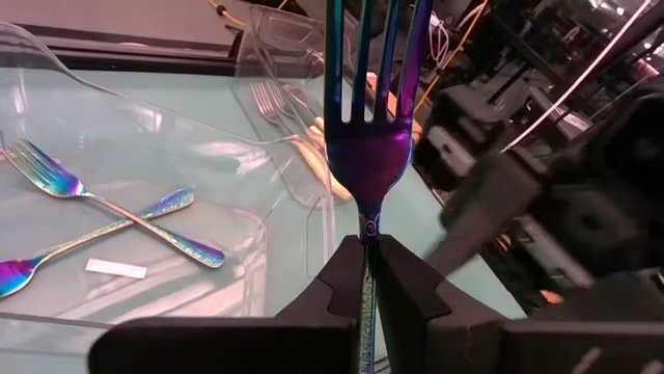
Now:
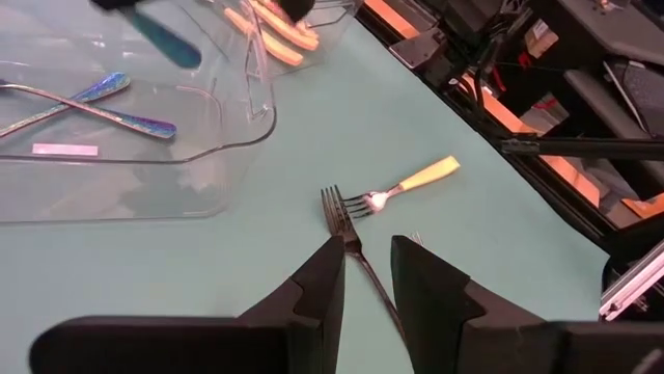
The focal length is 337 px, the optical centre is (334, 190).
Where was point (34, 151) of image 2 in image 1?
[88, 267]
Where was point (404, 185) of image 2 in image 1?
hidden
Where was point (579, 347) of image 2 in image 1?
on the gripper
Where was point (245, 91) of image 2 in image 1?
[295, 220]
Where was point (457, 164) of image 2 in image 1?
hidden
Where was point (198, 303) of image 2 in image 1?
out of view
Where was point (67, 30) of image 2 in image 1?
[152, 141]
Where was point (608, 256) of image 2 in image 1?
out of view
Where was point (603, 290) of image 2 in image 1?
out of view
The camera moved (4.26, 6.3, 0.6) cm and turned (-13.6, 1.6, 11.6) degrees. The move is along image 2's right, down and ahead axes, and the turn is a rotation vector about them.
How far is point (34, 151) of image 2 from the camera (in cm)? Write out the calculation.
In image 1: (88, 267)
Lens distortion: small
With the camera's turn undone = (88, 267) rotated by (13.6, -1.6, -11.6) degrees = (96, 234)
Shift in y = 234 - 151 = 83 px
Pixels from centre = 234 - 190 = 44 px
Depth = (focal length × move down - pixels from centre × move ahead) / shift = (337 × 6.3 - 44 × 0.6) / 83 = (2123.1 - 26.4) / 83 = 2096.7 / 83 = 25.3 cm
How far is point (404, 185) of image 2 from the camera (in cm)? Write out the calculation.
In image 1: hidden, so can't triangulate
Depth by eye ≈ 38.0 cm
